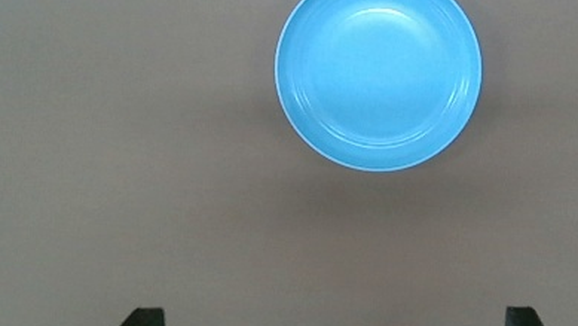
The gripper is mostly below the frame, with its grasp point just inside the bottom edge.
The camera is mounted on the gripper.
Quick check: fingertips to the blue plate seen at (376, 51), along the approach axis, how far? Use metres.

0.412 metres

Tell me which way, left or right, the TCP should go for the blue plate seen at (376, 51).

right

